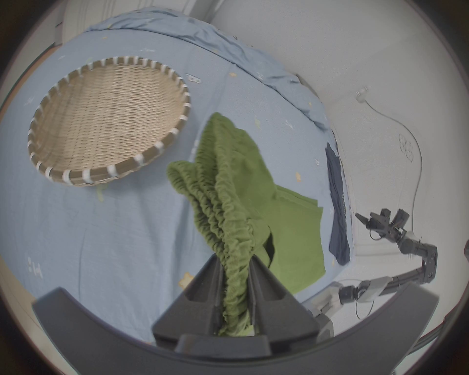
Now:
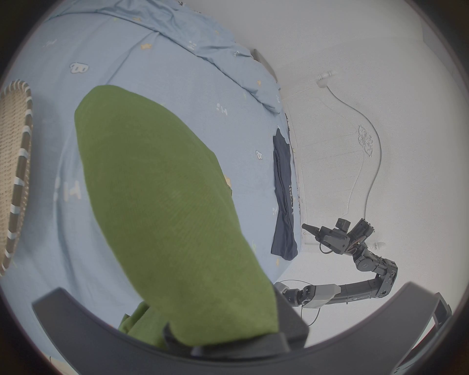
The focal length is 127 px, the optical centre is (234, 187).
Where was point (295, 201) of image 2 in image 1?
[347, 210]
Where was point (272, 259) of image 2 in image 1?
[330, 258]
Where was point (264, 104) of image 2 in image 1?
[315, 122]
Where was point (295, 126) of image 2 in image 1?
[342, 141]
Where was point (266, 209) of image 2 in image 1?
[325, 207]
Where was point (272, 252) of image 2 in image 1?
[329, 250]
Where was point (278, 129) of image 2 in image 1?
[328, 143]
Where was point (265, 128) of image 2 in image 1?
[318, 141]
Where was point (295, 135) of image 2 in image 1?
[343, 148]
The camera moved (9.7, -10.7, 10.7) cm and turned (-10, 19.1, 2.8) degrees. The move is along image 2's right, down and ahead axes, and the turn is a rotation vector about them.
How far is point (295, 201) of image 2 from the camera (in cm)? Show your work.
Same point in image 1: (347, 210)
Lens distortion: too large to triangulate
Estimated depth ≈ 80.0 cm
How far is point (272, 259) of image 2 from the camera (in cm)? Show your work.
Same point in image 1: (330, 258)
Lens distortion: too large to triangulate
Estimated depth ≈ 48.7 cm
